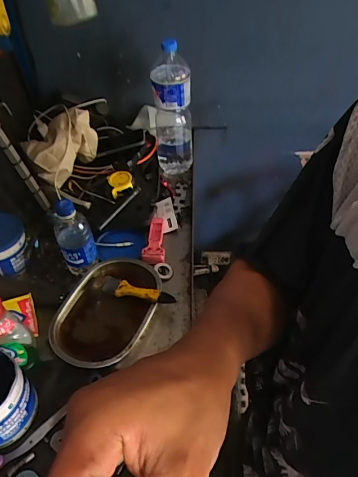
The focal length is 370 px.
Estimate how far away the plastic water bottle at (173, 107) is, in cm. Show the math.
Edge pixels: (169, 38), (172, 175)
Physical span across the line of sight ~ 32.2 cm
Span in pixels = sqrt((172 - 169)**2 + (175 - 38)**2) = 137 px
Distance from the camera = focal length * physical span / span in pixels = 370 * 32.2 / 137 = 87.0 cm
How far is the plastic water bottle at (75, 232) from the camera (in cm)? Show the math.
Edge pixels: (58, 199), (86, 271)
Physical span across the line of sight ~ 14.1 cm
Span in pixels = sqrt((86 - 58)**2 + (271 - 199)**2) = 77 px
Distance from the camera = focal length * physical span / span in pixels = 370 * 14.1 / 77 = 67.8 cm
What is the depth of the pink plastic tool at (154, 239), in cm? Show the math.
Edge pixels: (153, 218), (153, 265)
Physical span across the line of sight ~ 9.9 cm
Span in pixels = 265 - 218 = 47 px
Distance from the camera = focal length * physical span / span in pixels = 370 * 9.9 / 47 = 77.9 cm
